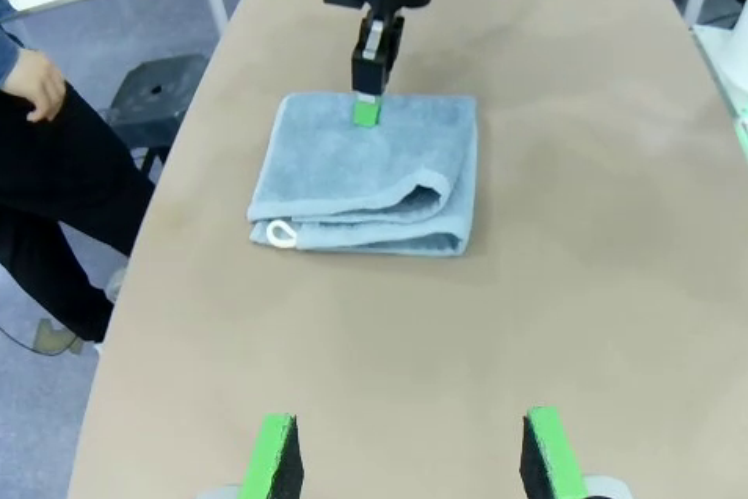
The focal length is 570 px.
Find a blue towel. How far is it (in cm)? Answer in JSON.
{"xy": [344, 187], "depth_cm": 49.5}
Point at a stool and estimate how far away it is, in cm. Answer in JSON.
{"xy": [146, 113], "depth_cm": 128.0}
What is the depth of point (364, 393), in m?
0.40
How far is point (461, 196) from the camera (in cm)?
48.4
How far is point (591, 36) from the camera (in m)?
0.62
